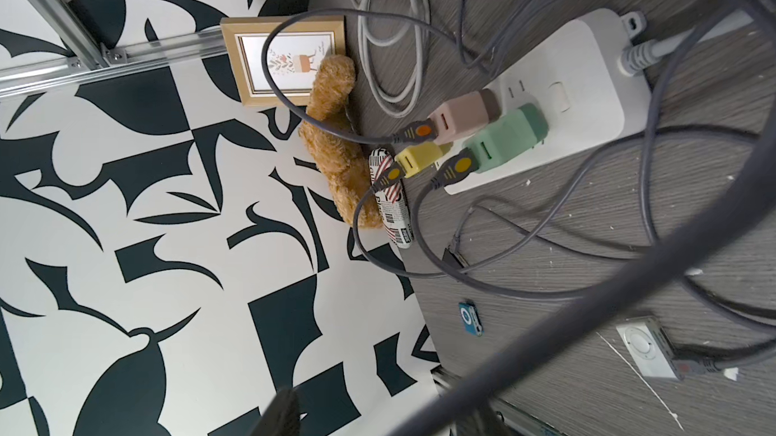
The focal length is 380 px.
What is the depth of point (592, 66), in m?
0.223
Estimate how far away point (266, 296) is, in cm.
70.2
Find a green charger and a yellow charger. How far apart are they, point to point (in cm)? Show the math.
Green charger: pixel (517, 132), depth: about 25.5 cm
Yellow charger: pixel (416, 158), depth: about 36.7 cm
Difference in the image plane: about 5.9 cm
Depth difference = 36.7 - 25.5 = 11.2 cm
Distance = sqrt(difference in the image plane^2 + depth difference^2) = sqrt(5.9^2 + 11.2^2) = 12.7 cm
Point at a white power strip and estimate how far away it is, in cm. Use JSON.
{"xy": [566, 76], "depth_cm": 24.0}
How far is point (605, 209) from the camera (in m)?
0.278
